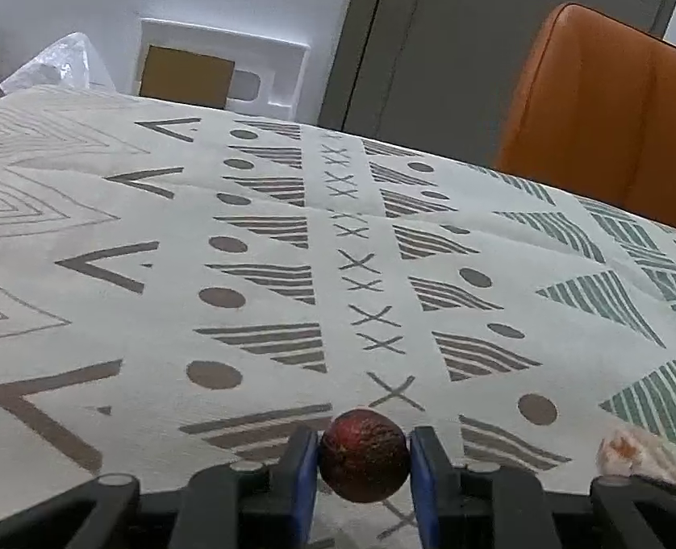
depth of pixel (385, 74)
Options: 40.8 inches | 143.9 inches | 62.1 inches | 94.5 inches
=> 62.1 inches
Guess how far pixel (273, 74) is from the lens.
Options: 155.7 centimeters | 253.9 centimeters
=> 155.7 centimeters
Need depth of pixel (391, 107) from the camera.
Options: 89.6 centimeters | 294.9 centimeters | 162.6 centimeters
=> 162.6 centimeters
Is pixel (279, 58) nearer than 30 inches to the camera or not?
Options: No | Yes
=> No
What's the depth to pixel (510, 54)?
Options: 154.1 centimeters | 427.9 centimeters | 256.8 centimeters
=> 154.1 centimeters
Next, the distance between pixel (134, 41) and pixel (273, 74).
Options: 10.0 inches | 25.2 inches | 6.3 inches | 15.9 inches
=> 15.9 inches
